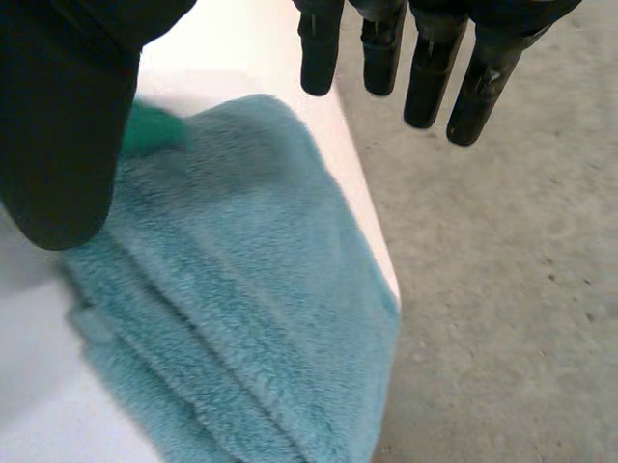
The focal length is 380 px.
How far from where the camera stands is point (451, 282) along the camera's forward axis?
0.574 m

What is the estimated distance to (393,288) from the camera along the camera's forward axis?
0.592 m

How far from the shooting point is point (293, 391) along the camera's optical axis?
14.6 cm

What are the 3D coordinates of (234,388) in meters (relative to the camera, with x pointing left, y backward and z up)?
(0.027, -0.144, -0.061)

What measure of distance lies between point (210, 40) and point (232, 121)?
0.364 feet

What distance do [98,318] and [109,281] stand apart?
0.017m

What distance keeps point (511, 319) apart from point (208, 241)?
1.811 feet

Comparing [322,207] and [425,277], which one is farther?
[425,277]

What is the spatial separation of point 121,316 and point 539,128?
0.509 m

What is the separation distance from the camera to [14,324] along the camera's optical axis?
13.5cm

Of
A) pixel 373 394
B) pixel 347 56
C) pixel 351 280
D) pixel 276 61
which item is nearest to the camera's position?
pixel 373 394

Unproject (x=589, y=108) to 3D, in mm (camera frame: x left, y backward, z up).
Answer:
(-333, -441, 141)

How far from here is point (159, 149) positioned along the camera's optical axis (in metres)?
0.150

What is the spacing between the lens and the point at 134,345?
140mm

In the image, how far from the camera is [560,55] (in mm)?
436

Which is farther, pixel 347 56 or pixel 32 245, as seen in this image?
pixel 347 56

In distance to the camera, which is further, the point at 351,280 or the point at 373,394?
the point at 351,280

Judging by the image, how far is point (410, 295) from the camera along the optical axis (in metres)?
0.606

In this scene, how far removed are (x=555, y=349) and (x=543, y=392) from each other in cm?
7.9

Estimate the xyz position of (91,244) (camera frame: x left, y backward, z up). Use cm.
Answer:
(7.6, -13.4, -0.6)

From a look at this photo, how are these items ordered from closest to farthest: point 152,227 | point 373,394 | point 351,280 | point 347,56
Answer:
point 152,227 < point 373,394 < point 351,280 < point 347,56

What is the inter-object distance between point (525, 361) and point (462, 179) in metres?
0.296

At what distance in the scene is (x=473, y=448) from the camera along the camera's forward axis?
65.4 cm
